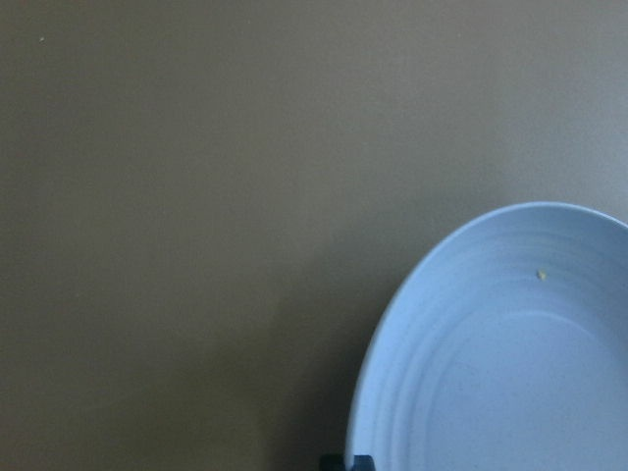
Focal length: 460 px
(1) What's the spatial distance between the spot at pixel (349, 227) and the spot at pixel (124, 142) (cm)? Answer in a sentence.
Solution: It comes to 11.0 cm.
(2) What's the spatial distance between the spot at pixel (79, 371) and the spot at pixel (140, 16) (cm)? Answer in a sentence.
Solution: It comes to 16.7 cm.
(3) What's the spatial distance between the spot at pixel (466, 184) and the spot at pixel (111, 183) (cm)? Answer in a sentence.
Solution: It comes to 17.3 cm.
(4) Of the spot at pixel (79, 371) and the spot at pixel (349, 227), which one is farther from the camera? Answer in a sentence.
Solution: My answer is the spot at pixel (349, 227).
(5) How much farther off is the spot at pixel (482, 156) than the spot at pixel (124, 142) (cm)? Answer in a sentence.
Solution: The spot at pixel (482, 156) is 4.2 cm farther back.
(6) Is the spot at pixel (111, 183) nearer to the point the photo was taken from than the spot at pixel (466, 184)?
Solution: yes
